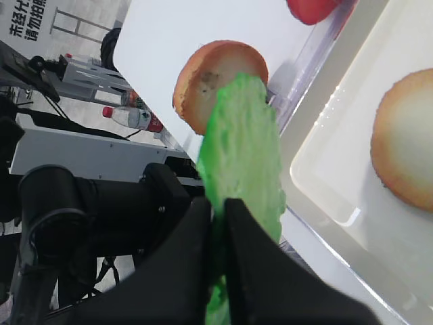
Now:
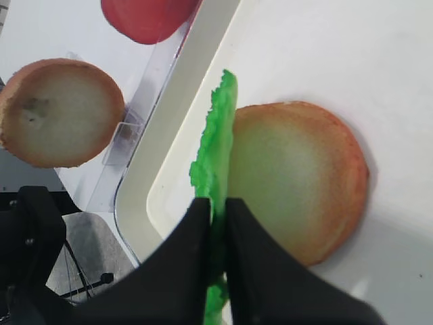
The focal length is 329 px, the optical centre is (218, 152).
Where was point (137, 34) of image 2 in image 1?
[303, 12]
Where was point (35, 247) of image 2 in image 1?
[165, 214]
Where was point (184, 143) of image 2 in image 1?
[333, 114]
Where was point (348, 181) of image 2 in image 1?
out of view
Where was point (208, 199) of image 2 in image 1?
on the gripper
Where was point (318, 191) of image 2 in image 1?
out of view
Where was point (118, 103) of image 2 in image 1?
[264, 81]
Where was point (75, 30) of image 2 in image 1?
[205, 25]
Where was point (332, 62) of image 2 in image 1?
out of view
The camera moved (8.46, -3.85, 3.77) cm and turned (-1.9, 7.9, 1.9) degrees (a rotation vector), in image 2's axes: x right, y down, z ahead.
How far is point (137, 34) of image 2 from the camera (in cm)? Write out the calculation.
Match in image 1: (303, 12)
Lens distortion: small
With the camera's turn undone = (303, 12) rotated by (1.9, -7.9, -1.9) degrees = (252, 1)
Parallax in x = 252 - 137 = 115 px
Pixels from centre = 252 - 218 = 34 px
Depth = (focal length * move right - pixels from centre * move ahead) / parallax = (329 * 8.46 - 34 * 3.77) / 115 = (2783.34 - 128.18) / 115 = 2655.16 / 115 = 23.1 cm
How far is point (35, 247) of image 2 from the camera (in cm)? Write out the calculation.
Match in image 1: (165, 214)
Lens distortion: small
With the camera's turn undone = (165, 214) rotated by (1.9, -7.9, -1.9) degrees = (120, 207)
Parallax in x = 120 - 35 = 85 px
Pixels from centre = 120 - 218 = -98 px
Depth = (focal length * move right - pixels from centre * move ahead) / parallax = (329 * 8.46 - (-98) * 3.77) / 85 = (2783.34 - (-369.46)) / 85 = 3152.8 / 85 = 37.1 cm
